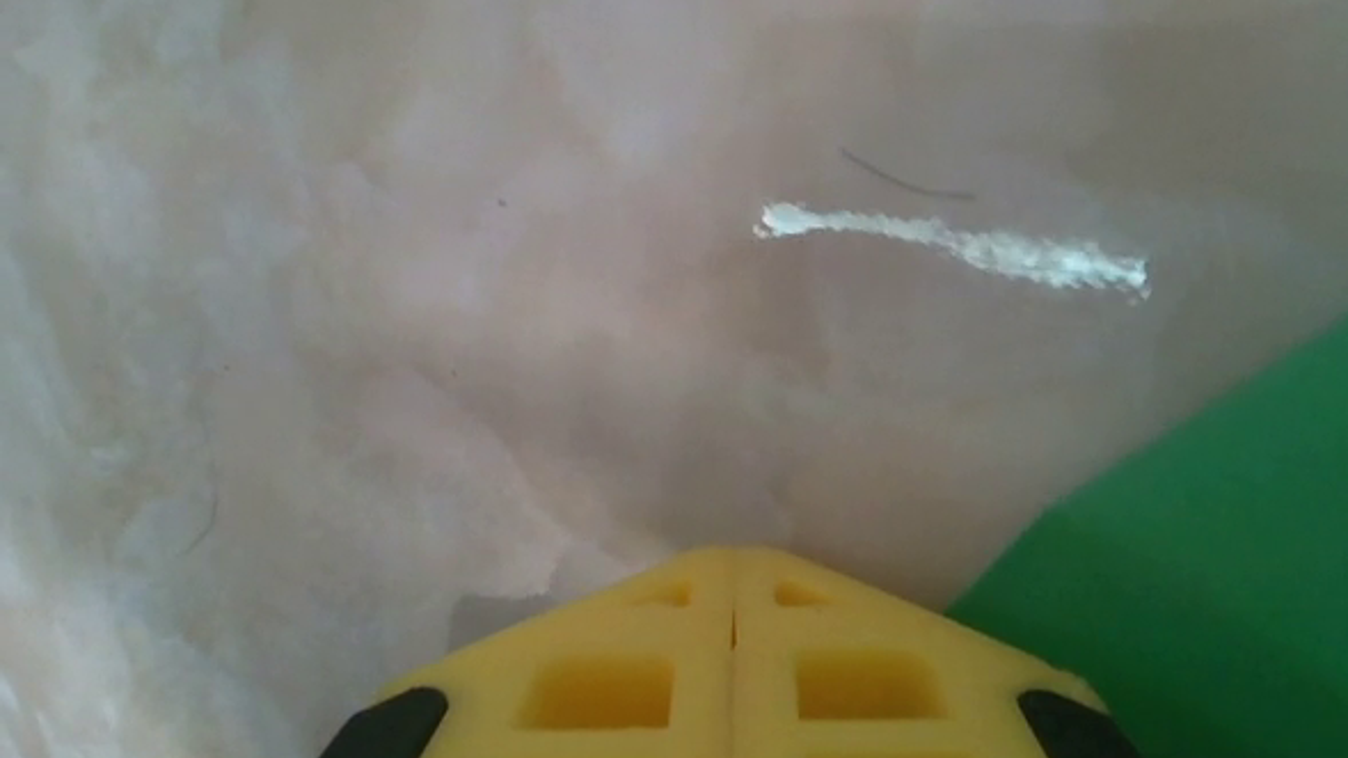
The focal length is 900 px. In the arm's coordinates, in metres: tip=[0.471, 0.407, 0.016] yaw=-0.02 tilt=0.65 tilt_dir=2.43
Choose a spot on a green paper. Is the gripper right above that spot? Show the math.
Green paper: at (1282, 541)
Where the gripper would land: (758, 578)
Gap right in the image ≈ 0.049 m
Gap up in the image ≈ 0.013 m
Image right, in the arm's axes = (cos(yaw), sin(yaw)) = (cos(-0.02), sin(-0.02)) = (1.000, -0.020)
Image up, in the arm's axes = (-sin(yaw), cos(yaw)) = (0.020, 1.000)
Move = gap right × image right + gap up × image up = 0.049 × (1.000, -0.020) + 0.013 × (0.020, 1.000) = (0.049, 0.012) m
Target = tip + move = (0.471, 0.407) + (0.049, 0.012) = (0.520, 0.419) m
Distance to move = √(0.049² + 0.012²) = 0.050 m
Lined up (within 0.02 m)? 0.050 ≥ 0.02, so no
